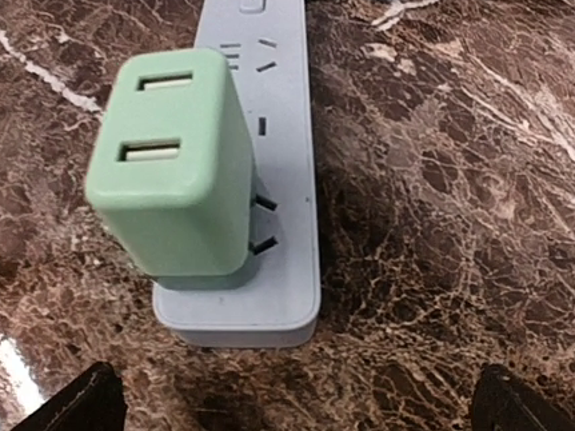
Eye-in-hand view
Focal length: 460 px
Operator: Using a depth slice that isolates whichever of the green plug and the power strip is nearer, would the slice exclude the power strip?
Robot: yes
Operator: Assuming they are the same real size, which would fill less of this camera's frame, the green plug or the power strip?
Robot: the power strip
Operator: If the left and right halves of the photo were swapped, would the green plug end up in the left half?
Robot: no
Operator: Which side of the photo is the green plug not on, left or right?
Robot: right
